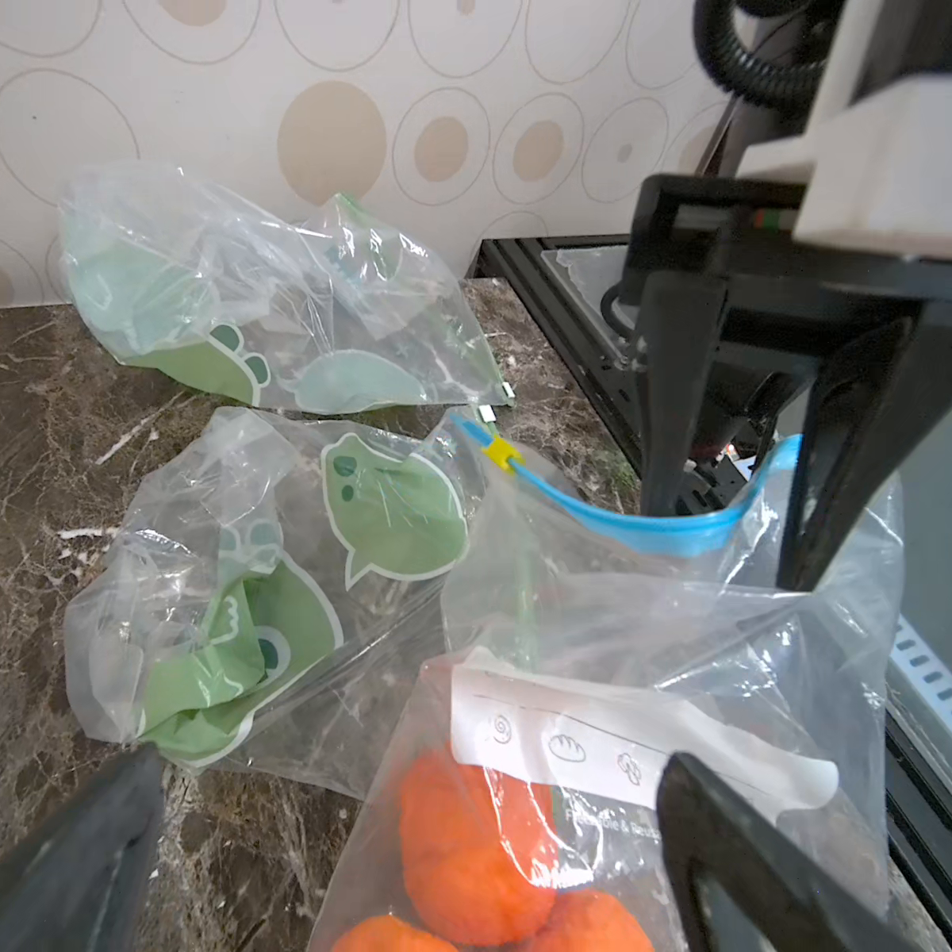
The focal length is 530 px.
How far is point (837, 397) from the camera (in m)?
0.165
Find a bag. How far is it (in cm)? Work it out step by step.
Pixel: (319, 319)
Edges: (63, 259), (482, 333)
Size in the image = √((482 − 63)² + (333 − 259)²) = 425 px
Physical size ≈ 31.6 cm
Distance = focal length × physical size ÷ size in the image = 530 × 31.6 ÷ 425 = 39.4 cm
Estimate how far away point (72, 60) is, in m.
0.407
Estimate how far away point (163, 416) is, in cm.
40.6
